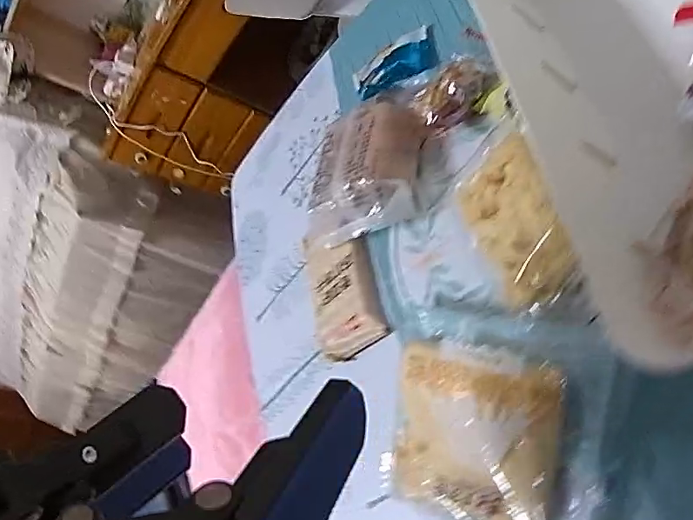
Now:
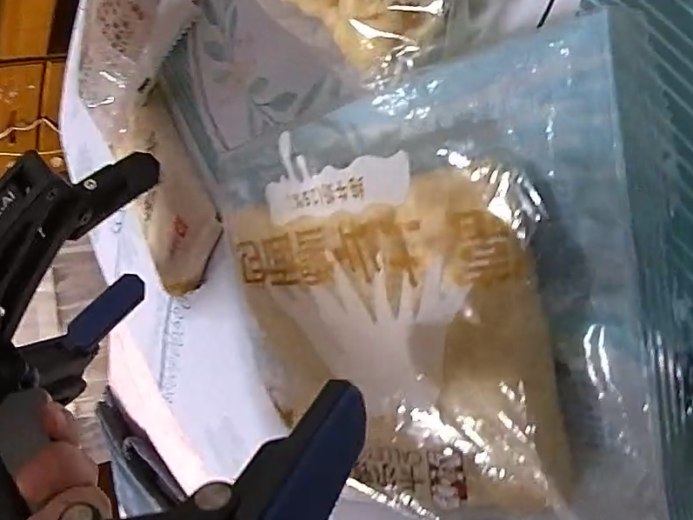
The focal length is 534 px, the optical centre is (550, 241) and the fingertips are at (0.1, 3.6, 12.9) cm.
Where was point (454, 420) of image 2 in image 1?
[502, 477]
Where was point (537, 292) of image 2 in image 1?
[560, 431]
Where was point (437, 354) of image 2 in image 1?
[505, 446]
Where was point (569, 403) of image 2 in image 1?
[561, 485]
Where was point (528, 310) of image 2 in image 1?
[553, 437]
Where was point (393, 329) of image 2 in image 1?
[488, 427]
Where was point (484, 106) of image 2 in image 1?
[565, 346]
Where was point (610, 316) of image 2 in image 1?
[587, 450]
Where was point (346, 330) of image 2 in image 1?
[464, 421]
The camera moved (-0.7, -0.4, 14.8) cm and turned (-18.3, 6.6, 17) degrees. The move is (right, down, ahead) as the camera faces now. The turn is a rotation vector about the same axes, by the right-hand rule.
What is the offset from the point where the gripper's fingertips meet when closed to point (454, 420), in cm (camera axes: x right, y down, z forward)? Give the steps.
Same point in image 1: (502, 477)
Lens distortion: too large to triangulate
Depth: about 12.4 cm
Right of the camera: about -2.3 cm
Down from the camera: about 4.4 cm
From the fingertips = (right, down, depth) - fingertips = (-2.3, 4.4, 12.4) - (0.1, 3.6, 12.9) = (-2.4, 0.8, -0.5) cm
Between the fingers? maybe
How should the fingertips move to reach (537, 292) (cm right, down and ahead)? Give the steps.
Same point in image 1: (560, 431)
Lens distortion: too large to triangulate
Depth: about 11.9 cm
Right of the camera = (x - centre x) * depth / focal length = (537 - 550) * 11.9 / 534 = -0.3 cm
Down from the camera = (y - centre y) * depth / focal length = (292 - 241) * 11.9 / 534 = 1.1 cm
From the fingertips = (right, down, depth) - fingertips = (-0.3, 1.1, 11.9) - (0.1, 3.6, 12.9) = (-0.4, -2.5, -1.0) cm
Between the fingers? no
